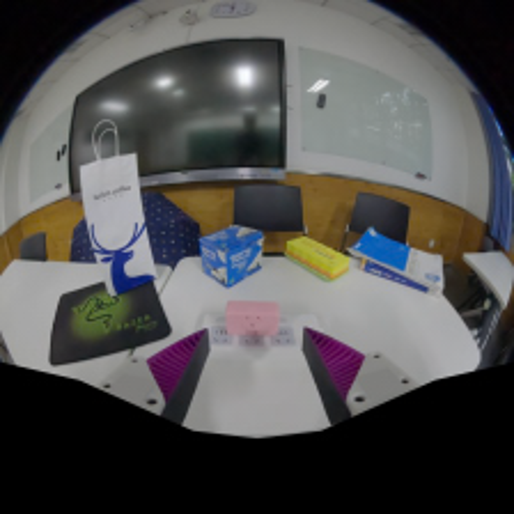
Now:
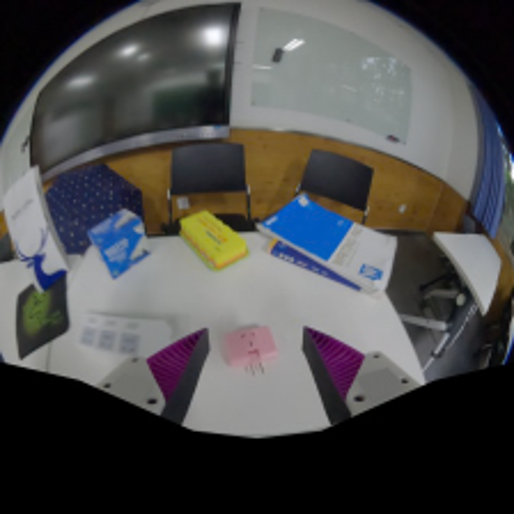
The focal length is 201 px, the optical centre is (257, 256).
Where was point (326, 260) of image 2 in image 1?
[403, 271]
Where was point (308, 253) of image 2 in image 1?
[390, 267]
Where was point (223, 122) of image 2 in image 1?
[280, 166]
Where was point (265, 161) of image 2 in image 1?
[314, 204]
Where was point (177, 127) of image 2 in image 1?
[238, 166]
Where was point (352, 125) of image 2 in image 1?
[386, 166]
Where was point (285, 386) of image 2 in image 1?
[405, 353]
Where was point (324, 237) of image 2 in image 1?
[396, 257]
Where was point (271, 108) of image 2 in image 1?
[319, 154]
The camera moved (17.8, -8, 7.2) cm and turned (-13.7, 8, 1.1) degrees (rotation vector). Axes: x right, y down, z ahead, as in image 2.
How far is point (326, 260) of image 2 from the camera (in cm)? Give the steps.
Match in image 1: (403, 271)
Lens distortion: too large to triangulate
Depth by eye ≈ 39.0 cm
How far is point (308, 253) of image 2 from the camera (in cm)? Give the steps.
Match in image 1: (390, 267)
Lens distortion: too large to triangulate
Depth by eye ≈ 40.3 cm
